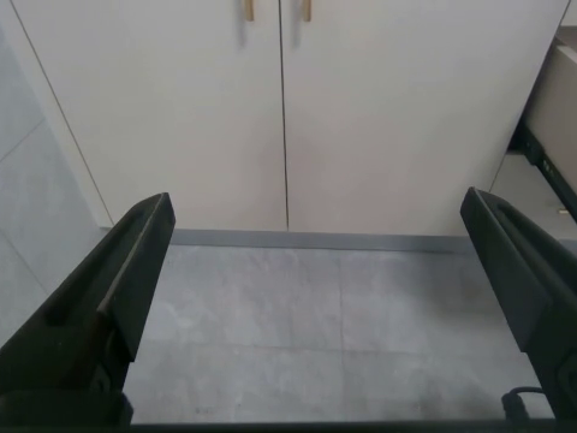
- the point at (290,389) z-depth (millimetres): 748
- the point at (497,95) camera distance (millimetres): 652
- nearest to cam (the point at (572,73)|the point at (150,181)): point at (572,73)
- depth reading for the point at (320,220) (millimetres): 882
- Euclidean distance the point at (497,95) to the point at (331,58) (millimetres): 290
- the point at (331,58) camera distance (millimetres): 625
